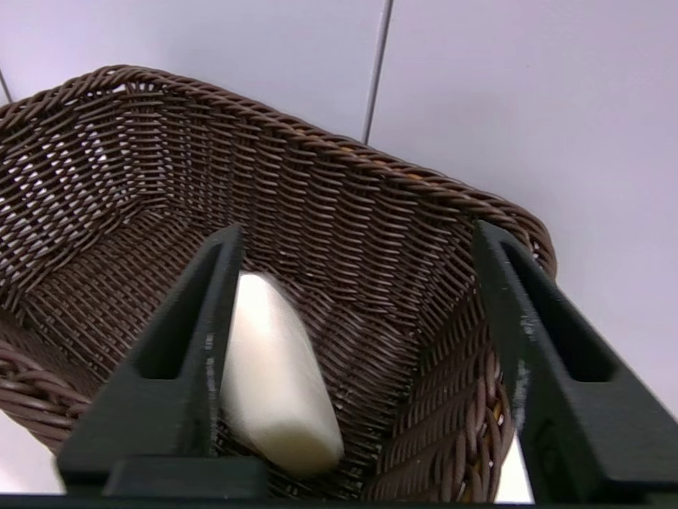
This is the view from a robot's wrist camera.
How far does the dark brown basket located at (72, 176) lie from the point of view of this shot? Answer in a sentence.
I'd say 11.7 inches.

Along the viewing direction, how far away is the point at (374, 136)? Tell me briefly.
Close to 10.4 inches.

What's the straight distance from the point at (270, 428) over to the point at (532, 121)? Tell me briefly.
About 7.4 inches apart.

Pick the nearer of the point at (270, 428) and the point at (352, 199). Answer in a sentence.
Pretty sure it's the point at (270, 428).

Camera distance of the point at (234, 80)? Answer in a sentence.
Its depth is about 11.7 inches.

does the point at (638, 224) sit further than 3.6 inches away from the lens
Yes

